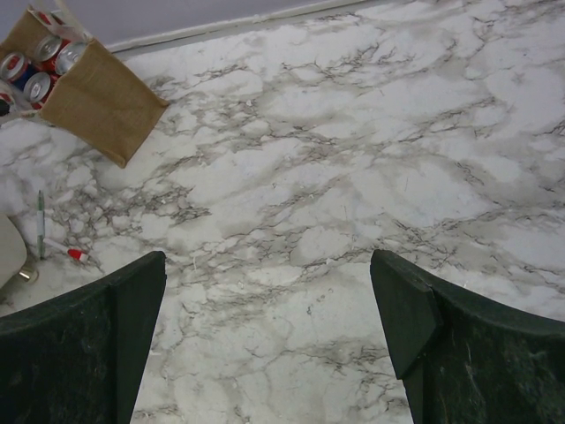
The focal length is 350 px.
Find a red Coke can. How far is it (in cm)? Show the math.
Location: (51, 44)
Endpoints: (42, 66), (57, 36)
Size in pixels = sqrt((57 - 42)**2 + (66 - 36)**2) = 34 px
Actual size ~ 5.6 cm
Distance = focal length * actual size / size in pixels = 350 * 5.6 / 34 = 57.6 cm
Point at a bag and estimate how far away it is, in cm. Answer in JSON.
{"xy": [99, 101], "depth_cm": 52.1}
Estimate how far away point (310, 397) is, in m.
0.399
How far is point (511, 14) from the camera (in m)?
0.454
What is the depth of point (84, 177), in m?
0.616
